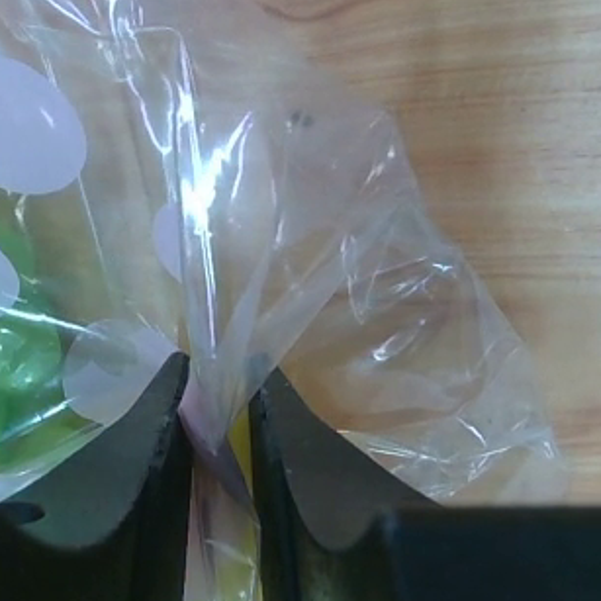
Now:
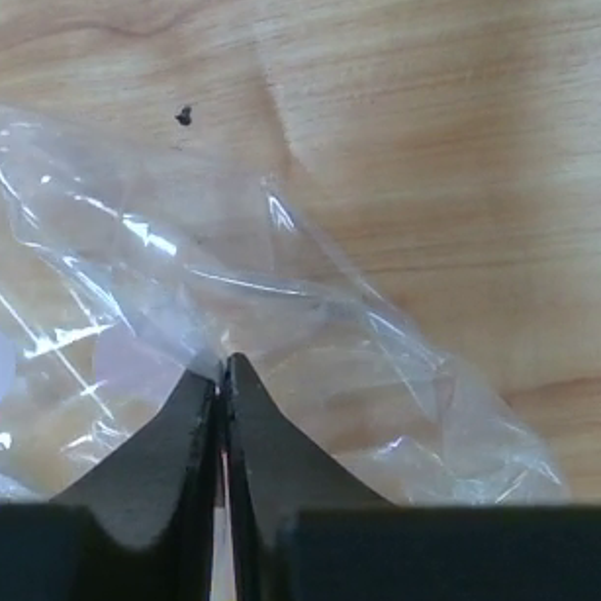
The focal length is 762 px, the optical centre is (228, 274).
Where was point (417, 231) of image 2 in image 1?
[543, 242]
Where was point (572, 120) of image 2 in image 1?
out of view
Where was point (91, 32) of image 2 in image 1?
[247, 11]
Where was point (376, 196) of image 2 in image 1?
[509, 203]
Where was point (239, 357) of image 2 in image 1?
moved
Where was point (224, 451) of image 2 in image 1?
on the gripper
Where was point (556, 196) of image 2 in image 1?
out of view
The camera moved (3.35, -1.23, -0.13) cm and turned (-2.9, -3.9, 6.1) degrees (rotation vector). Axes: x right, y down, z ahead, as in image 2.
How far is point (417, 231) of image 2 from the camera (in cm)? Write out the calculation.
Same point in image 1: (543, 242)
Lens distortion: small
Corrected for the turn = (543, 242) rotated by (2.9, 3.9, -6.1) degrees = (600, 164)
Disparity in x = 600 − 417 = 183 px
Pixels from centre = 600 − 228 = 372 px
Depth = (focal length × move right − pixels from centre × move ahead) ÷ disparity = (762 × 3.35 − 372 × (-0.13)) ÷ 183 = (2552.7 − (-48.36)) ÷ 183 = 2601.06 ÷ 183 = 14.2 cm
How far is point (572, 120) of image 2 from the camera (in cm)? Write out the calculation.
Same point in image 1: out of view, so can't triangulate
Depth by eye ≈ 12.5 cm
